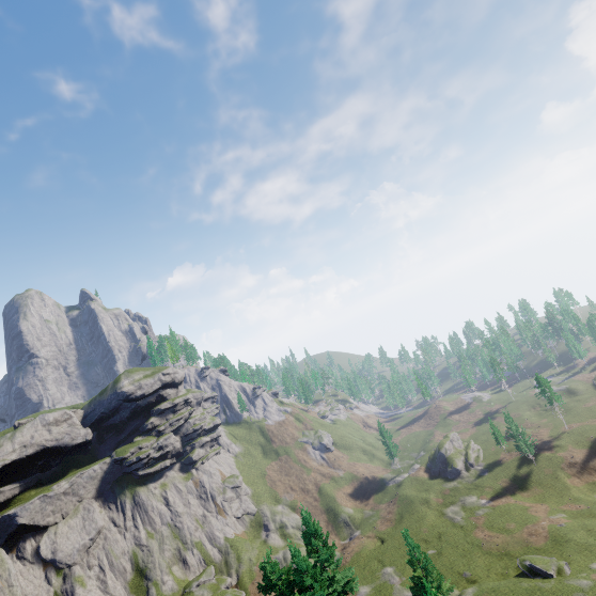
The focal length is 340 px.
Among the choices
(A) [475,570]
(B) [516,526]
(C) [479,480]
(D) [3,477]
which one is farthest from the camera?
(C) [479,480]

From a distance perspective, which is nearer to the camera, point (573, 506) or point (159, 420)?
point (573, 506)

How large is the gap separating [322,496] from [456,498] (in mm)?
28735

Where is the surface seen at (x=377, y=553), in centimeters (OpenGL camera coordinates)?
(1325, -4337, -5989)

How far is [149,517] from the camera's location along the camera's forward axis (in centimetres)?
6610

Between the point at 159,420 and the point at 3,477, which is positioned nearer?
the point at 3,477

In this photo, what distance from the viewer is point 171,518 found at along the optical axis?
220ft

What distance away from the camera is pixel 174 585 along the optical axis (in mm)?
58779

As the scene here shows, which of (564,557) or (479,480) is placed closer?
(564,557)

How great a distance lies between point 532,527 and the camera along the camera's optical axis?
52.3 m

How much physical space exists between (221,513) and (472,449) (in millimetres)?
56524

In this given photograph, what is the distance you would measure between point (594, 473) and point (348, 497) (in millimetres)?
46322

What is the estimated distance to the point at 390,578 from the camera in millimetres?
52711

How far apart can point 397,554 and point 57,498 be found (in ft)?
195

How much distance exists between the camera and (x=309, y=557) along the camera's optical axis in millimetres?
35677

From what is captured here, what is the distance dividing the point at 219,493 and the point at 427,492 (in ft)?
142

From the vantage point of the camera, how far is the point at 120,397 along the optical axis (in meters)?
73.4

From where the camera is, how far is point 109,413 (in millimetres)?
73244

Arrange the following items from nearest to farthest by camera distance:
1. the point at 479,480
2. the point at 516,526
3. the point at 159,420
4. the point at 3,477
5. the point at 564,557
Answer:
the point at 564,557 < the point at 516,526 < the point at 3,477 < the point at 479,480 < the point at 159,420

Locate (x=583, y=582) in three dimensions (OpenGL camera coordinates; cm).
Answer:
(2998, -3001, -3817)

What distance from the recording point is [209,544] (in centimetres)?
6601

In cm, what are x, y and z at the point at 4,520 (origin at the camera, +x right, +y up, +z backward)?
(-4850, -3672, -5567)

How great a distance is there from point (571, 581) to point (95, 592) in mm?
66169
